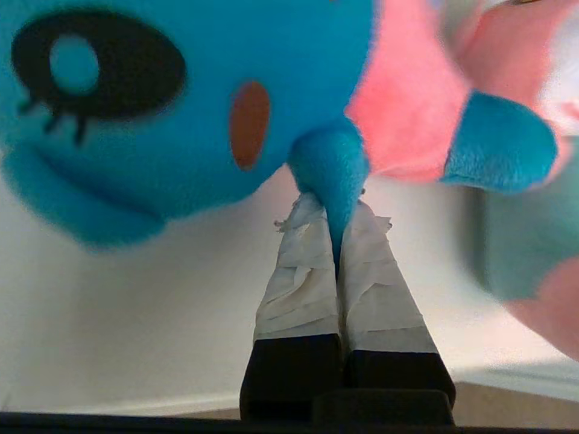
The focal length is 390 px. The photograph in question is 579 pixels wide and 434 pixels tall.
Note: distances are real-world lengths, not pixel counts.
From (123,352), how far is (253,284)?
0.051 m

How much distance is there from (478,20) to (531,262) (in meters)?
0.131

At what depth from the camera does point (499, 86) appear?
0.187m

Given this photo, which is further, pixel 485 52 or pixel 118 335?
pixel 485 52

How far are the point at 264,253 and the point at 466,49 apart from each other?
15.7 centimetres

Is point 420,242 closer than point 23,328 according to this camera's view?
No

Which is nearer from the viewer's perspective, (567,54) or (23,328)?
(23,328)

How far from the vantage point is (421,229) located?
19.6cm

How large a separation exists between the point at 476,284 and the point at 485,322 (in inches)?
0.78

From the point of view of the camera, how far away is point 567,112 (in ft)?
0.575

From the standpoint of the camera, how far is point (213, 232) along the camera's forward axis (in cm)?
14.9

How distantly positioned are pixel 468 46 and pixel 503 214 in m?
0.092

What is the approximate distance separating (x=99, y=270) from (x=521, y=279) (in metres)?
0.181

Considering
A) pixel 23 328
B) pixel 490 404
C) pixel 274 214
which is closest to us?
pixel 23 328

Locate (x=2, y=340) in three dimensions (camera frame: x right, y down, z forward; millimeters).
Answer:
(-85, 37, 115)

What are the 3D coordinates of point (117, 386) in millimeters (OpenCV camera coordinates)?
(-55, 54, 124)

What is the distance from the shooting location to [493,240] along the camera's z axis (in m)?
0.199

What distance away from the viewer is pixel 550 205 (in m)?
0.176

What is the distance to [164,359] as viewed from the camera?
130 mm

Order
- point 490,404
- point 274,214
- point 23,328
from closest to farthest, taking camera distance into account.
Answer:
1. point 23,328
2. point 274,214
3. point 490,404

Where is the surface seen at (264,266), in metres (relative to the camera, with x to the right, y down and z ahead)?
(-0.010, 0.020, 0.156)

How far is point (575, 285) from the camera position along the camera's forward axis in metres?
0.164

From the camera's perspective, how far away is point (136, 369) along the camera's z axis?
0.126 m
